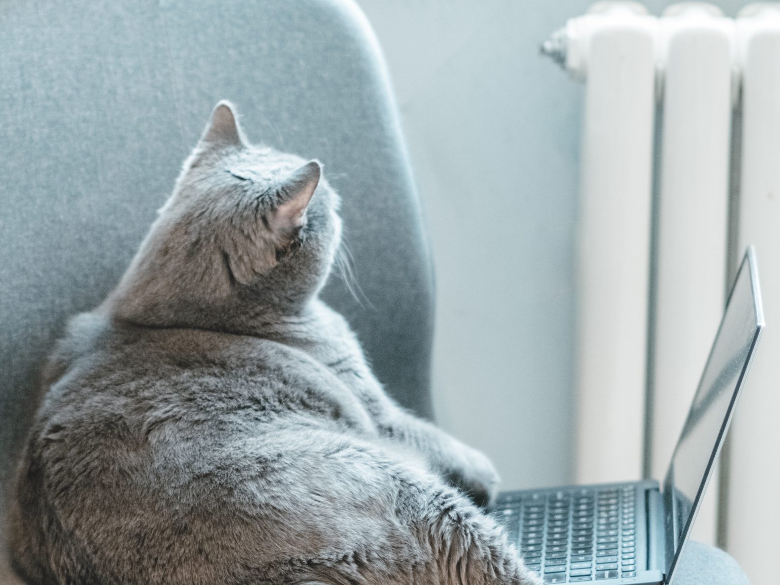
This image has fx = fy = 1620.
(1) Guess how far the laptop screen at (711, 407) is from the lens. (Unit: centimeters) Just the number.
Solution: 100.8
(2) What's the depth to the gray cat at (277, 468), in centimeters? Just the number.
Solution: 96.7
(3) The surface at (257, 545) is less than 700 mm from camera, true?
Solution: No
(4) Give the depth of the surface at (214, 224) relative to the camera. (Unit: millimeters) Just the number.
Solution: 1088
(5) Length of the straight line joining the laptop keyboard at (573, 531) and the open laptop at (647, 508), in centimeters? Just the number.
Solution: 6.7
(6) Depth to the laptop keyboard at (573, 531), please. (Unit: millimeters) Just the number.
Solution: 1077
